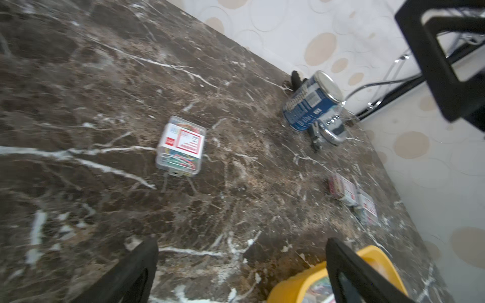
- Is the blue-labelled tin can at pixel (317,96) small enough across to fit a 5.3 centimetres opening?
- no
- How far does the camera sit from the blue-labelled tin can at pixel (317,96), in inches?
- about 14.3 inches
